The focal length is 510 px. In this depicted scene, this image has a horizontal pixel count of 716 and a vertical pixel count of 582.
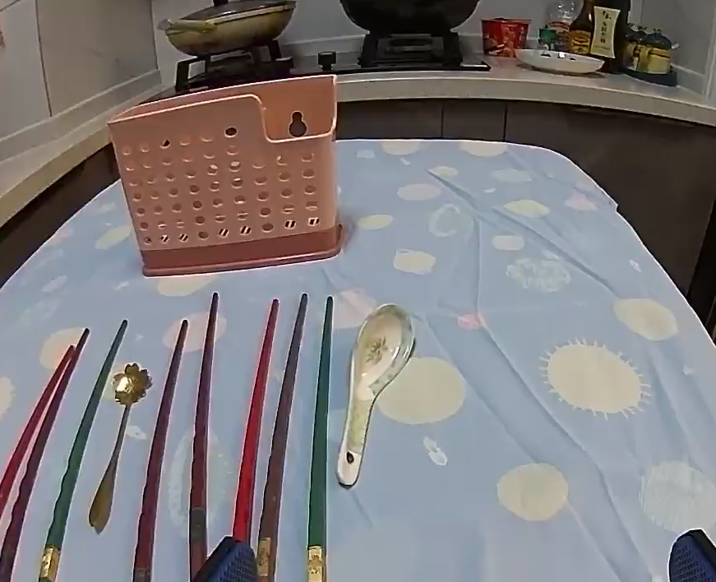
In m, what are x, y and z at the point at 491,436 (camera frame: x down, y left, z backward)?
(0.075, -0.069, -0.252)

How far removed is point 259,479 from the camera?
0.795 ft

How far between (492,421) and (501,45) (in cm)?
123.4

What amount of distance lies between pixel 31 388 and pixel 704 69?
4.409 feet

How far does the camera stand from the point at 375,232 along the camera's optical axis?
1.523 ft

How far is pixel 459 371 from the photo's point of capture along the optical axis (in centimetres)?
29.6

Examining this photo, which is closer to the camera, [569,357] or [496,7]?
[569,357]

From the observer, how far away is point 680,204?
96.8 centimetres

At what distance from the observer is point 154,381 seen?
31.9cm

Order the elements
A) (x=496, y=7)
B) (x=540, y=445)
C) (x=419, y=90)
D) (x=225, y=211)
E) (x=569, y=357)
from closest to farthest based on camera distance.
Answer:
(x=540, y=445), (x=569, y=357), (x=225, y=211), (x=419, y=90), (x=496, y=7)

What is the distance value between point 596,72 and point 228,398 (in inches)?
45.60

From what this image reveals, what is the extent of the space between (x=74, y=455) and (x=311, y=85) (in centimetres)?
32.8

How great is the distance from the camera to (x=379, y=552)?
0.201 m

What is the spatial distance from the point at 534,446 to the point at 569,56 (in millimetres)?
1092

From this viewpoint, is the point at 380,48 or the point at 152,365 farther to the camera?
the point at 380,48

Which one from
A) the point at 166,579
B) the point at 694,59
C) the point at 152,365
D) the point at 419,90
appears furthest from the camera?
the point at 694,59

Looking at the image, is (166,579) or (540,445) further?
(540,445)

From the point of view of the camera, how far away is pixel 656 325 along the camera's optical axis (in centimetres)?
32.3

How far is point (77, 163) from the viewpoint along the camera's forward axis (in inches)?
33.35

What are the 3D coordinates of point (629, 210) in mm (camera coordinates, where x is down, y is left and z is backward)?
(-200, -572, -991)

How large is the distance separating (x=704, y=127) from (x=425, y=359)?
95.9 centimetres

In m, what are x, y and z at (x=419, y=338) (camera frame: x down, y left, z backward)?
(0.030, -0.040, -0.327)

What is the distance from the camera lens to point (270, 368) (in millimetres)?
315
